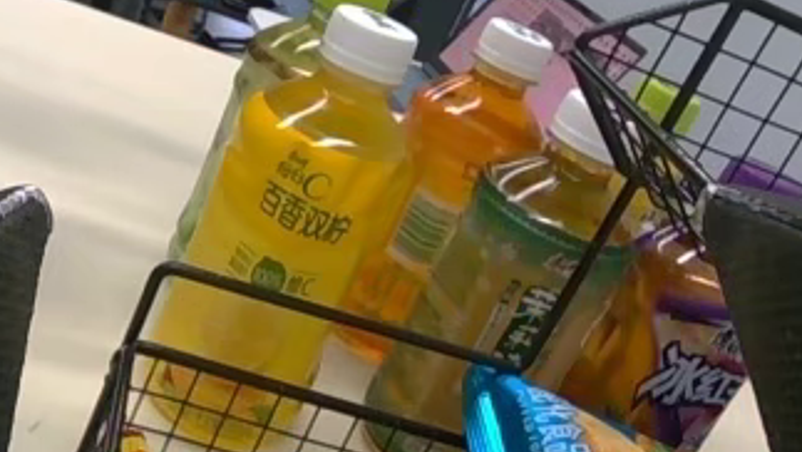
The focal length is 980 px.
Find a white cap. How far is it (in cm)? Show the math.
Location: (371, 45)
Edge pixels: (326, 28), (410, 59)
Size in the image = √((410 − 326)² + (59 − 28)²) = 90 px
Real size ≈ 3.0 cm
Depth = focal length × real size / size in the image = 980 × 3.0 / 90 = 32.7 cm
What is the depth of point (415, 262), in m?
0.417
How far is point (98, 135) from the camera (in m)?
0.538
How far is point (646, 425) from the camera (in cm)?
36.1
